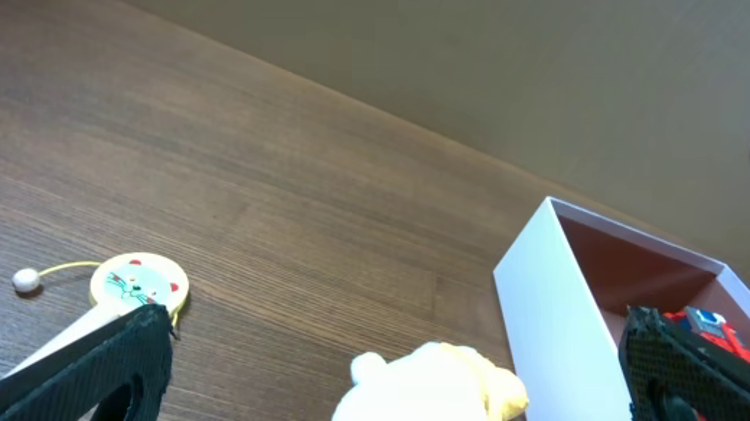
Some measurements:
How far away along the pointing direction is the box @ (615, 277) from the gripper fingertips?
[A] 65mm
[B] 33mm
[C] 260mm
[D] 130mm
[C] 260mm
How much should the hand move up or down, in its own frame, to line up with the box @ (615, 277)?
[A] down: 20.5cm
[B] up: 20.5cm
[A] down: 20.5cm
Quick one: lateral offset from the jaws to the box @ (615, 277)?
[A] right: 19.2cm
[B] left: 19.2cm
[A] right: 19.2cm
